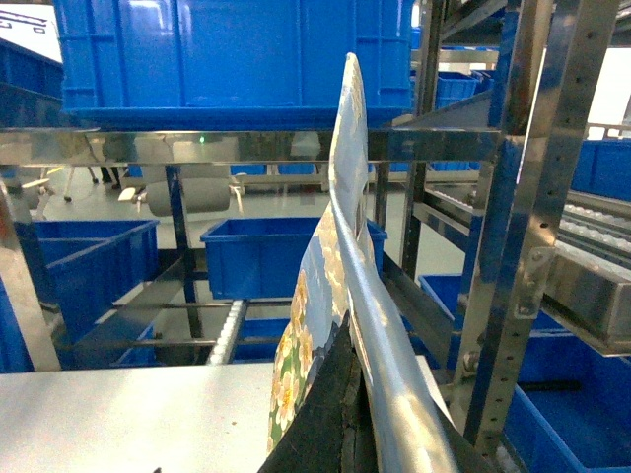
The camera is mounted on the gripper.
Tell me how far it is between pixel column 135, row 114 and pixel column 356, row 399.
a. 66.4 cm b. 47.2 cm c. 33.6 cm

b.

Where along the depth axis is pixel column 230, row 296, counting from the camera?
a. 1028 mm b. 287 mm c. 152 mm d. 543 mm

a.

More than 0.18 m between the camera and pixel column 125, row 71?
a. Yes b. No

a.

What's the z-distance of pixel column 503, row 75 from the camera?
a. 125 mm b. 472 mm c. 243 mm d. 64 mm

b.

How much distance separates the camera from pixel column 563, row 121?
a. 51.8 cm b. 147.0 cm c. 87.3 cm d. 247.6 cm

a.

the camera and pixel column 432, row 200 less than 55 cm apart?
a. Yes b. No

b.

